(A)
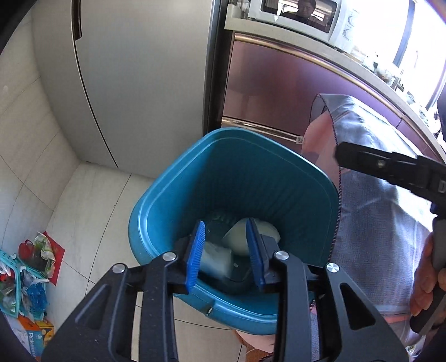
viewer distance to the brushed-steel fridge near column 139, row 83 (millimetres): 432
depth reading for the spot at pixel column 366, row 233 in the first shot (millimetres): 108
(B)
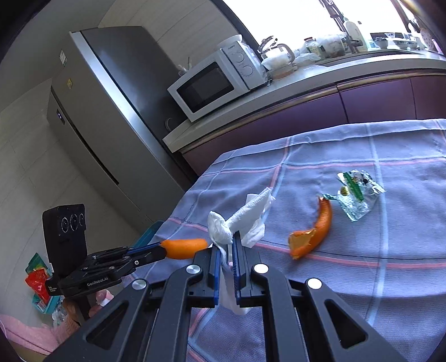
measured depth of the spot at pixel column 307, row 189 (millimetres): 226
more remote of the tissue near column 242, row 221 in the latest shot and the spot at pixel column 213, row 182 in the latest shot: spot at pixel column 213, row 182 in the latest shot
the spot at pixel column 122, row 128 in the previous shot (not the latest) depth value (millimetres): 607
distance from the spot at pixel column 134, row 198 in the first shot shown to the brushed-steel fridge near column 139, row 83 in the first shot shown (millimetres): 617
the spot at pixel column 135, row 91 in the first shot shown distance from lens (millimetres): 459
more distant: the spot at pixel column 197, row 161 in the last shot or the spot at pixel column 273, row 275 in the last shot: spot at pixel column 197, row 161 in the last shot
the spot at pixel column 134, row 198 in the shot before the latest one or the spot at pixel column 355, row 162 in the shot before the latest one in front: spot at pixel column 355, row 162 in the shot before the latest one
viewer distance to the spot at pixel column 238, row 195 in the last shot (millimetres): 295
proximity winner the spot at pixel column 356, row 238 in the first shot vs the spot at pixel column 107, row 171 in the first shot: spot at pixel column 356, row 238 in the first shot
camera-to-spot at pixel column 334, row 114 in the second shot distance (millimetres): 469
